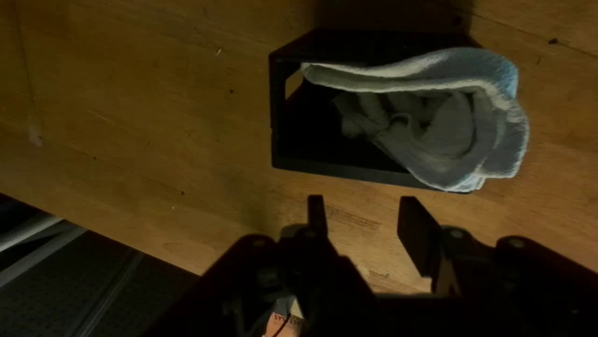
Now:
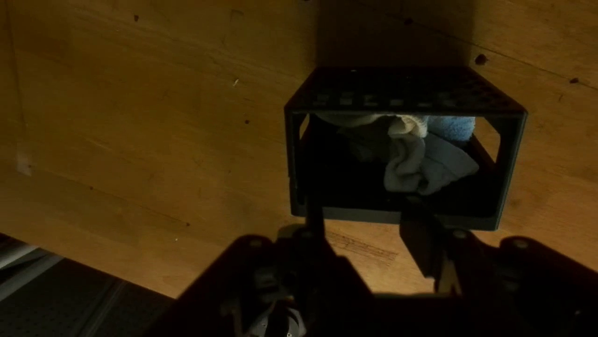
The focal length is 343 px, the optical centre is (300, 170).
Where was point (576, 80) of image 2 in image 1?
[555, 41]
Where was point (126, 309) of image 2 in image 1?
[142, 281]
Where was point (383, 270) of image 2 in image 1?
[367, 239]
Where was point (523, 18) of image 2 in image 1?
out of view
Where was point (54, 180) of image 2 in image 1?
[62, 150]
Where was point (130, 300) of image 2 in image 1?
[145, 273]
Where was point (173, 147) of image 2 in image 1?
[165, 117]
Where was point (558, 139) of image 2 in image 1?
[539, 104]
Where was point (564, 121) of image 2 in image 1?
[543, 85]
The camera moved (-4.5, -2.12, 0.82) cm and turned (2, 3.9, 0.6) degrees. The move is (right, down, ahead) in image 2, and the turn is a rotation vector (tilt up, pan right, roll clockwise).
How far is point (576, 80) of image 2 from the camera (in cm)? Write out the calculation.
In image 1: (555, 41)
Lens distortion: small
With the camera's turn undone = (555, 41) rotated by (-2, -3.9, -0.6) degrees = (516, 58)
Disparity in x = 516 − 576 = -60 px
Pixels from centre = 516 − 300 = 216 px
Depth = (focal length × move right − pixels from centre × move ahead) / disparity = (343 × (-4.5) − 216 × 0.82) / (-60) = (-1543.5 − 177.12) / (-60) = -1720.62 / (-60) = 28.7 cm
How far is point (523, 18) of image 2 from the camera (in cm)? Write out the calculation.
In image 1: out of view, so can't triangulate
Depth by eye ≈ 27.5 cm
